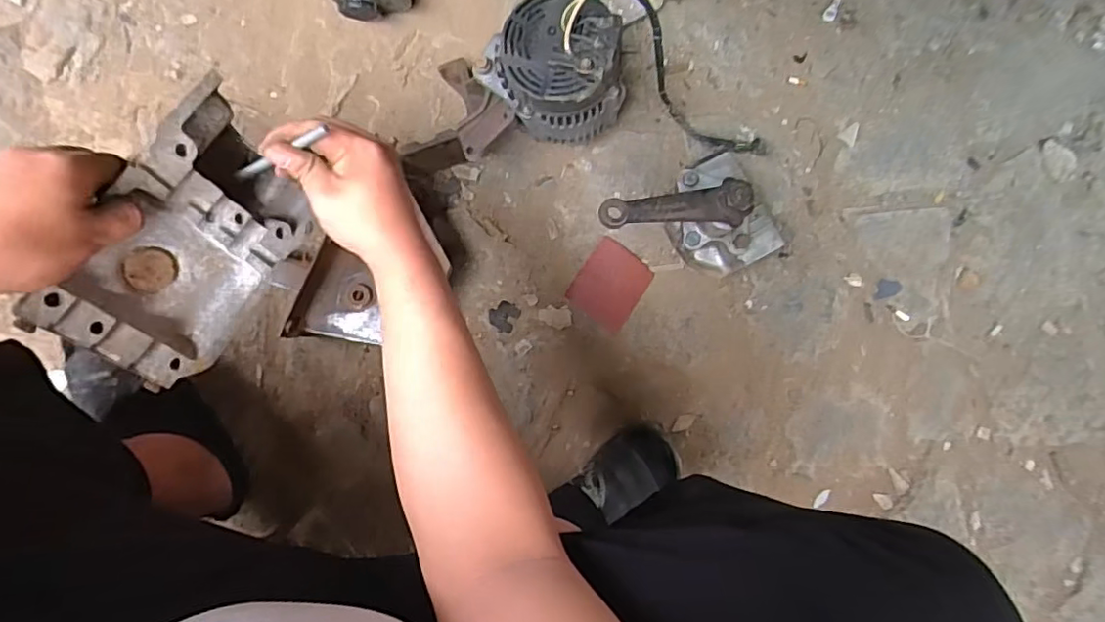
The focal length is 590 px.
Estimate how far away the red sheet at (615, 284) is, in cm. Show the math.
Edge pixels: (630, 250), (587, 317)
True size ≈ 10.8 cm
Size in the image = √((630 − 587)² + (317 − 250)²) = 80 px
Distance from the camera = focal length × true size ÷ size in the image = 590 × 10.8 ÷ 80 = 79.7 cm
